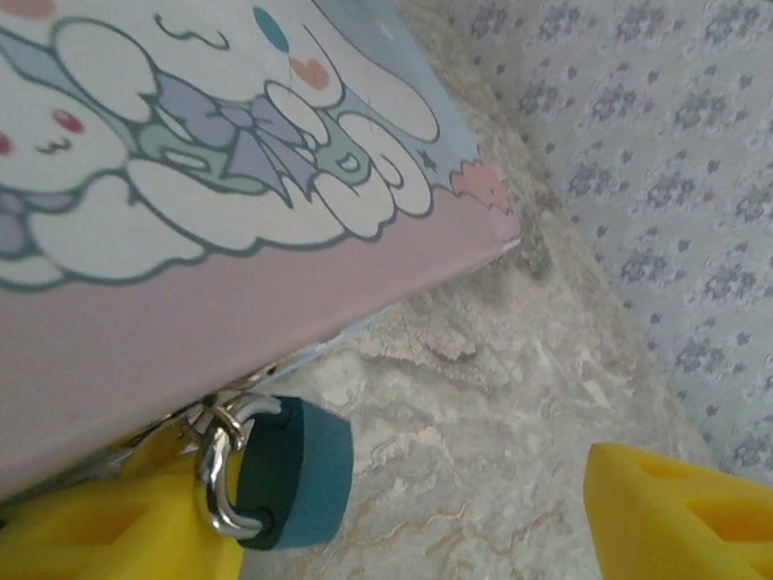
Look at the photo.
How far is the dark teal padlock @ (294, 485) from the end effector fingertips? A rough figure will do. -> 25 mm
